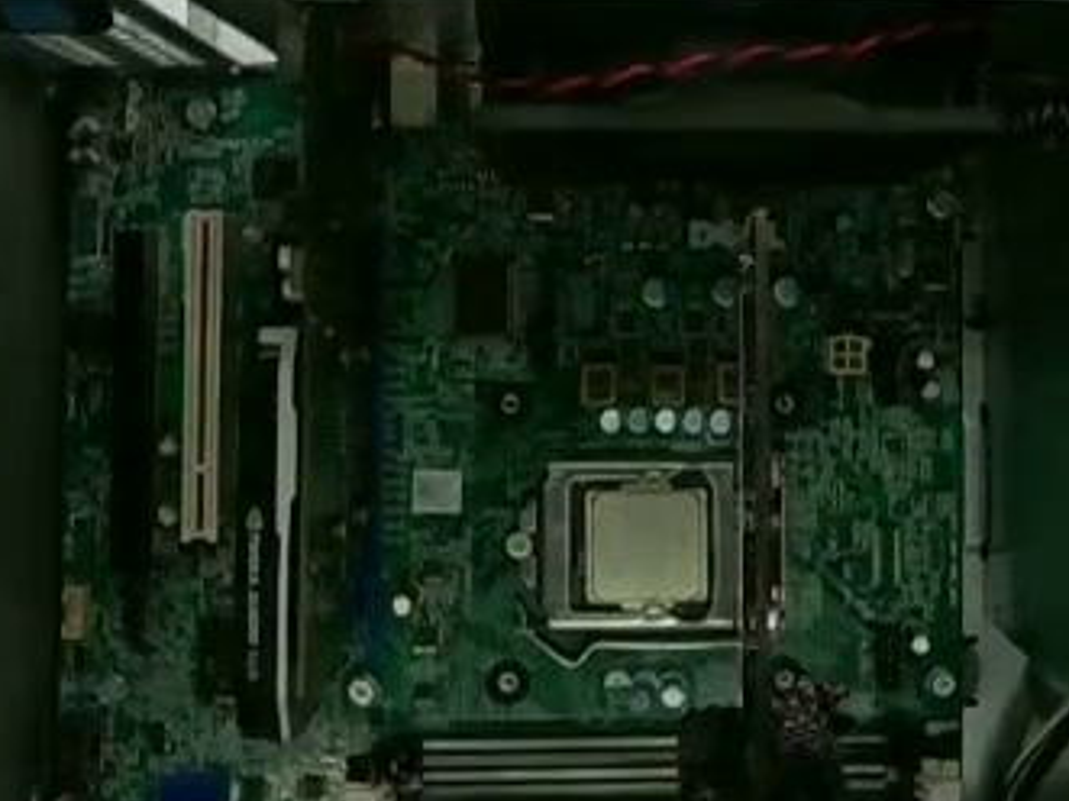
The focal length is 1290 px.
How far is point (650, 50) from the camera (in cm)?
20.8
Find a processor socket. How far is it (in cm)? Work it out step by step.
Pixel: (641, 534)
Edges: (639, 463), (639, 631)
Size in the image = 631 - 463 = 168 px
Physical size: about 4.5 cm
Distance = focal length * physical size / size in the image = 1290 * 4.5 / 168 = 34.6 cm
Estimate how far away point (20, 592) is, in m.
0.319
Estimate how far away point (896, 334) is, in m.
0.357
